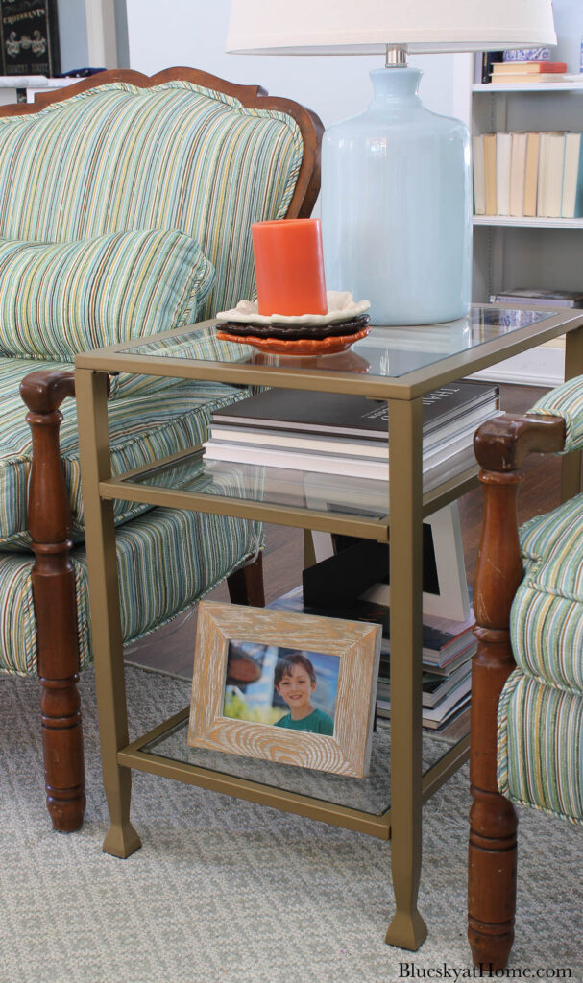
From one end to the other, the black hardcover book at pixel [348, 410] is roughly 0.35 m.
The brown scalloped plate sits 1.93 m from the camera.
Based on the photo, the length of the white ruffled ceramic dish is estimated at 0.18 m.
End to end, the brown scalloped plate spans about 0.17 m.
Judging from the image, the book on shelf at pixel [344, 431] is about 0.35 m long.
